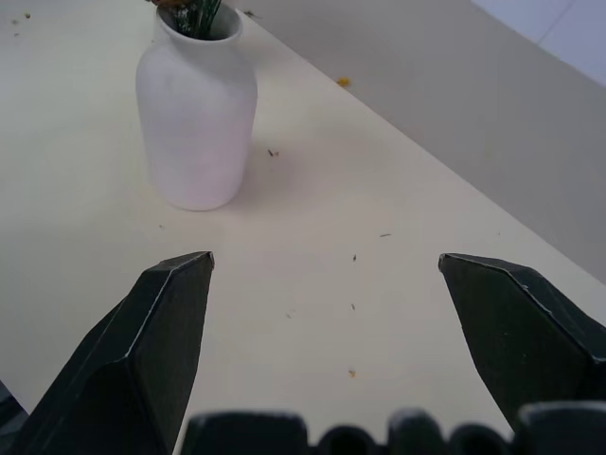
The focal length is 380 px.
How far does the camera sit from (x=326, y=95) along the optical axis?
45.4 cm

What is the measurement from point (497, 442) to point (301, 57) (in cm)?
49.8

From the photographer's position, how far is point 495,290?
0.079 meters

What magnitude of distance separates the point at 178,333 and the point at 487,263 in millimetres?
70

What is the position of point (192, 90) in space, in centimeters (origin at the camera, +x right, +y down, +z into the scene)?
(-6.2, -7.9, 21.6)

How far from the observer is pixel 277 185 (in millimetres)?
350

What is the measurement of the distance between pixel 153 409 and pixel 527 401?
69 mm

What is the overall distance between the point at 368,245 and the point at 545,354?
0.907 ft

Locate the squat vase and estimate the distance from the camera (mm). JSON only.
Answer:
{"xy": [197, 114], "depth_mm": 226}

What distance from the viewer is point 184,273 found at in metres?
0.080

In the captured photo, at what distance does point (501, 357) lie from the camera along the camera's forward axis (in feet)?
0.253

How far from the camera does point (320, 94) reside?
452 millimetres

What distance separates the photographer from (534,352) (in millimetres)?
68

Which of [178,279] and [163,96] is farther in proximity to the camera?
[163,96]

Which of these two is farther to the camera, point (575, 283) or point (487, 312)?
point (575, 283)

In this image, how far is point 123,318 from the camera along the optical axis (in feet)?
0.210

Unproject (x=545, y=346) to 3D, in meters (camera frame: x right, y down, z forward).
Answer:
(0.044, 0.021, 0.065)

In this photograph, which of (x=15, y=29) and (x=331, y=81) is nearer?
(x=15, y=29)
